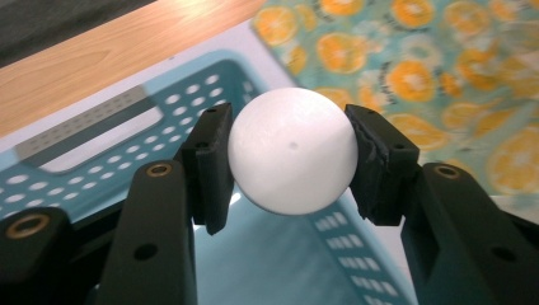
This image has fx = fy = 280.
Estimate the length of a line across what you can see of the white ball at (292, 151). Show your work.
Real size ≈ 4.1 cm
Edges: (229, 151), (356, 151)
Size in the image = 356 - 229 = 127 px
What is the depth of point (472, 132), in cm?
25.6
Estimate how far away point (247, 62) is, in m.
0.179
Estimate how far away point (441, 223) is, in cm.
6.2
